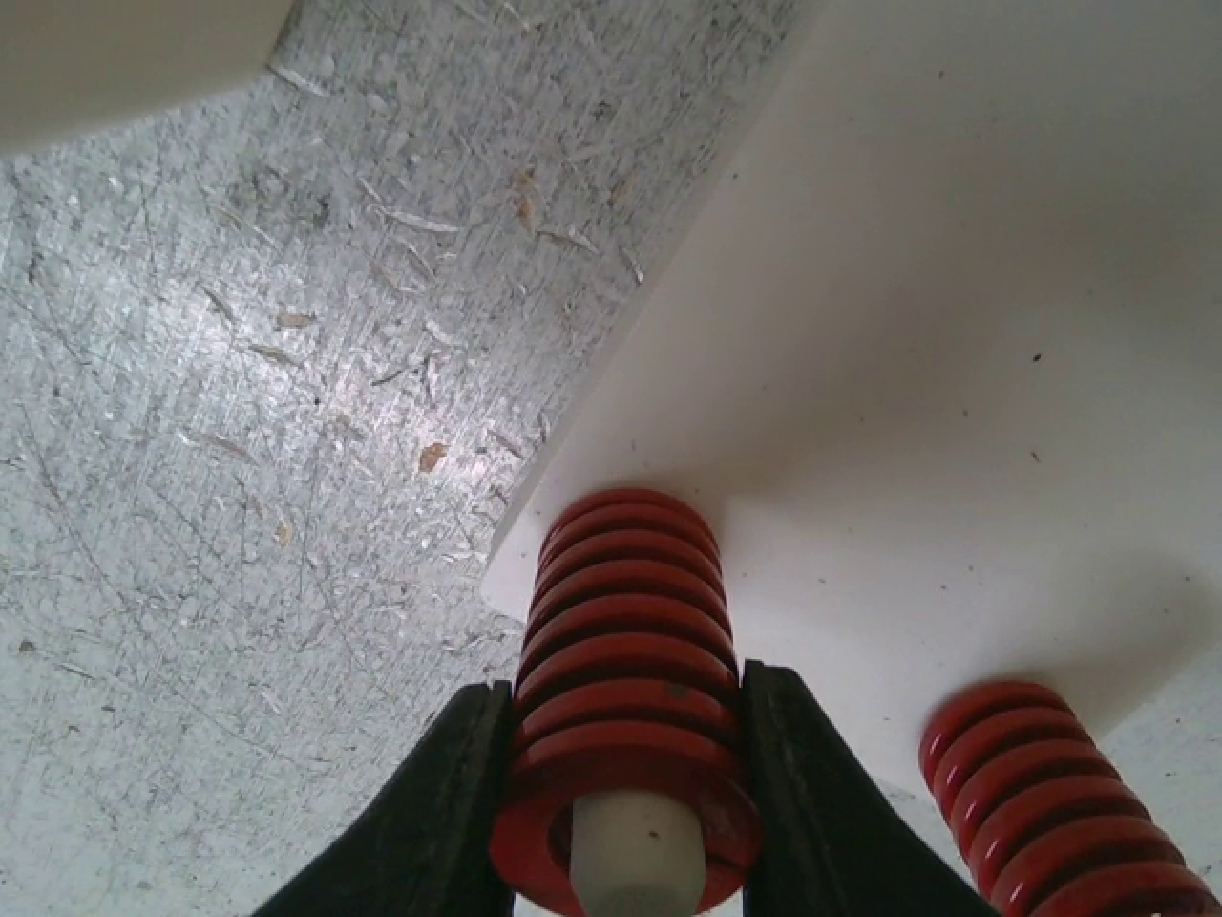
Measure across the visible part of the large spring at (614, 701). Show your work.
Actual size ≈ 2.6 cm
Edge pixels: (517, 708), (738, 694)
Size in the image = √((738 - 517)² + (708 - 694)²) = 221 px
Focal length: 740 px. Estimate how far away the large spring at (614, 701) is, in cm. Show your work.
Distance from the camera = focal length × actual size / size in the image = 740 × 2.6 / 221 = 8.7 cm
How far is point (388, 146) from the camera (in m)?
0.109
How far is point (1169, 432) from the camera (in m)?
0.117
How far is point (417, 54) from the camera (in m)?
0.104
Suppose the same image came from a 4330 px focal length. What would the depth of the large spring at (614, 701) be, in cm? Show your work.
Distance from the camera = focal length × actual size / size in the image = 4330 × 2.6 / 221 = 50.9 cm
